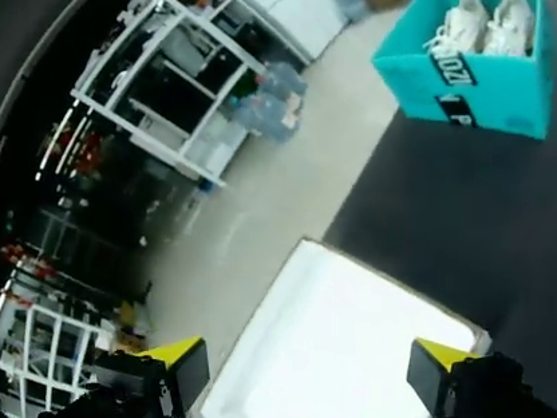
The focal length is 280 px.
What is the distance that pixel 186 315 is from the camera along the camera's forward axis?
2255 mm

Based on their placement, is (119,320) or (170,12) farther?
(119,320)

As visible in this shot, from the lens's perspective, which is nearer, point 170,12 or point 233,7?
point 170,12

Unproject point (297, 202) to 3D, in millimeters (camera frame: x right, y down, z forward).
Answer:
(128, -40, 1875)

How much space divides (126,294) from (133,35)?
9.375 ft

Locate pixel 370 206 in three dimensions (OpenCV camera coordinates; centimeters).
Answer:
(16.1, -0.5, 48.2)

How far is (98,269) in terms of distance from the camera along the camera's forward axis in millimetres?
3848

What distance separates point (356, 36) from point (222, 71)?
55.38 inches

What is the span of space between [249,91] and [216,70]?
0.405m

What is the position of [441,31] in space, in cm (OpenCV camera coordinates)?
(31.2, -37.5, 42.2)

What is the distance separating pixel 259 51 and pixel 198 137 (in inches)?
41.45

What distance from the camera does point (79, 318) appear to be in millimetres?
2280

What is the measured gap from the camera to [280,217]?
1.930m

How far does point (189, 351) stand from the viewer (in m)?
0.097

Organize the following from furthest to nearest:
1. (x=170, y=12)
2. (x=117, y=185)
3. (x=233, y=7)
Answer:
(x=117, y=185)
(x=233, y=7)
(x=170, y=12)

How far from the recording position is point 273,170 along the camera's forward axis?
2276 mm

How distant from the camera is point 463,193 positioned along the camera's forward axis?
363 millimetres

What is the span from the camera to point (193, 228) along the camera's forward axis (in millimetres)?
2881

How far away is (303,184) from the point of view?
75.71 inches

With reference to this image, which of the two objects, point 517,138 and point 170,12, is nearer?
point 517,138

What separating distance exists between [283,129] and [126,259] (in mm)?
3424

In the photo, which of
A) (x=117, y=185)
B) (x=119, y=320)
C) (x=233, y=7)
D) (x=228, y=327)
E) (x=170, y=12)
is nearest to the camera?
(x=228, y=327)

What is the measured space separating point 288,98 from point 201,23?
43.92 inches
